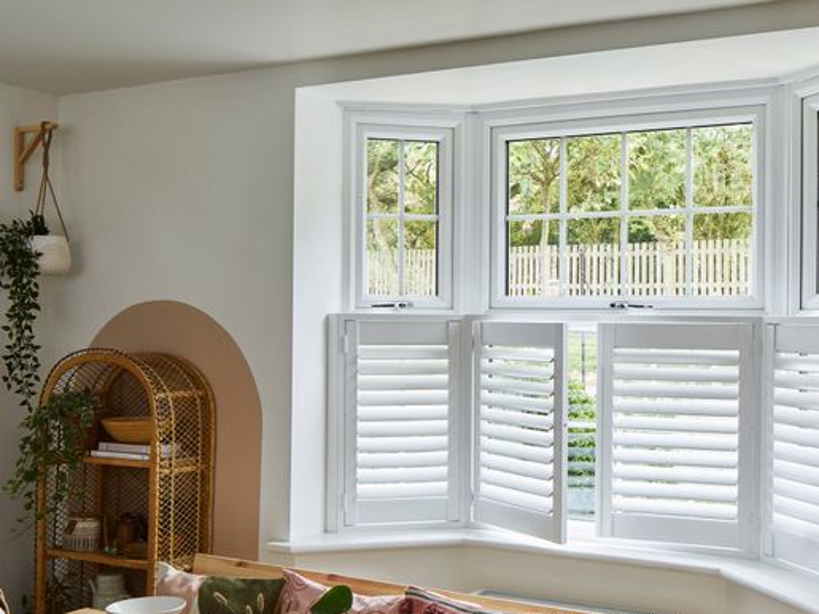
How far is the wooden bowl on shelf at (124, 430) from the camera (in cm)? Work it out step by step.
Edge pixels: (101, 425), (154, 425)
True size ≈ 21.3 cm
Size in pixels = 154 - 101 = 53 px
Focal length ≈ 970 px
Distance from the camera = focal length · true size / size in pixels = 970 · 21.3 / 53 = 389.8 cm
